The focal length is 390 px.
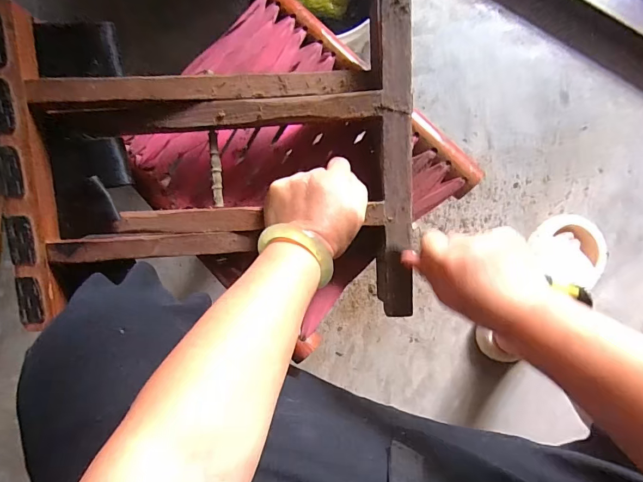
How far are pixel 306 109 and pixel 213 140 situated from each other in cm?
10.0

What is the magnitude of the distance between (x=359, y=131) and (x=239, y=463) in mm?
346

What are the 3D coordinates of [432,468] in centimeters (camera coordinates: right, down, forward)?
(9.9, 20.6, 34.4)

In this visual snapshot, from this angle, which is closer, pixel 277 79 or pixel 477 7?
pixel 277 79

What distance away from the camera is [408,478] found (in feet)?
1.051

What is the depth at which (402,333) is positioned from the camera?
711 millimetres

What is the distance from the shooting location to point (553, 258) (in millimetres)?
681

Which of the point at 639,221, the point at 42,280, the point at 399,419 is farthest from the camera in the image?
the point at 639,221

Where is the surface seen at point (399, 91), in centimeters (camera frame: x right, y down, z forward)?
(7.1, -13.7, 37.5)

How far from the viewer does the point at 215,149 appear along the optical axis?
0.395m

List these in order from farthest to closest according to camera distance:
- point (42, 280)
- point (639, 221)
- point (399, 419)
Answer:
point (639, 221)
point (399, 419)
point (42, 280)

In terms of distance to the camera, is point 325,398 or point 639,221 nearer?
point 325,398

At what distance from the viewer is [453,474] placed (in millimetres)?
342

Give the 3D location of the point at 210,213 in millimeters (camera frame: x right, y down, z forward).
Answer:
(-114, -27, 388)

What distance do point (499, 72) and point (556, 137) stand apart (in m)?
0.163

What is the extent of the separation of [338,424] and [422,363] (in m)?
0.379

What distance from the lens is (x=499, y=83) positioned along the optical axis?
779mm

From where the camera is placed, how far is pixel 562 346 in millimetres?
288

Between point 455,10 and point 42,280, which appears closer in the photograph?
point 42,280

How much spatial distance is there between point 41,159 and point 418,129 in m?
0.386

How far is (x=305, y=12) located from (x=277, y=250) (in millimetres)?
303

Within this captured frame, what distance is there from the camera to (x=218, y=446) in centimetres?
20.9

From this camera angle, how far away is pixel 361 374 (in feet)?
2.297
